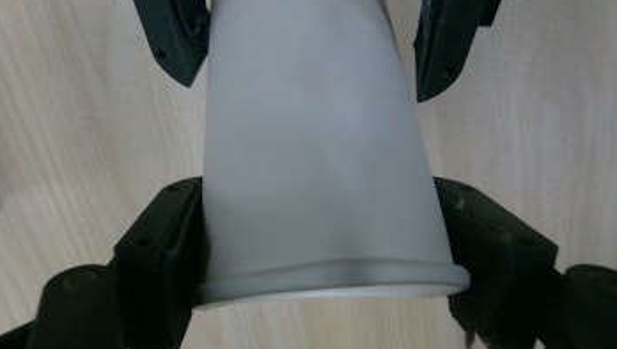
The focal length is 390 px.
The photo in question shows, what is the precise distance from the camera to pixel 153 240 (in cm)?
6.4

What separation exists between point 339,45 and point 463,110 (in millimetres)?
120

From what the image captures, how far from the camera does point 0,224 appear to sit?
204 millimetres

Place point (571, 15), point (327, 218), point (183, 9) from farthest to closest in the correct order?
point (571, 15) → point (183, 9) → point (327, 218)

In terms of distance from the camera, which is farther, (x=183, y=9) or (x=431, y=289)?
(x=183, y=9)

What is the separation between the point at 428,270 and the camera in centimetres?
6.2

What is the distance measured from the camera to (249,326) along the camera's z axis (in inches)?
8.49

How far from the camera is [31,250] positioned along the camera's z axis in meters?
0.208

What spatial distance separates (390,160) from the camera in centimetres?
6.8

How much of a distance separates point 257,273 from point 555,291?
0.159ft

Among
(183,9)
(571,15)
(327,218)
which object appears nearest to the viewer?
(327,218)

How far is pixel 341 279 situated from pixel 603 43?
0.173 metres

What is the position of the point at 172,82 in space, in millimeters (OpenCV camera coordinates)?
(-64, -43, 177)

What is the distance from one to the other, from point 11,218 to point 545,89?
0.905ft

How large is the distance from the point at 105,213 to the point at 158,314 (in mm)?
158

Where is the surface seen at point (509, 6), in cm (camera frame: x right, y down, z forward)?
(8.2, -6.9, 16.2)

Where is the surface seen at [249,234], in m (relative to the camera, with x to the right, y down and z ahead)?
(-0.010, 0.010, 0.063)

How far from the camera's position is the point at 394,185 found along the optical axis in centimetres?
6.7

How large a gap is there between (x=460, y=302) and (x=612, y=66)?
0.149 metres

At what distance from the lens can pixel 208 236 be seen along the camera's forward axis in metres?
0.071

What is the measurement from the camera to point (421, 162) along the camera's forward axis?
0.243 ft
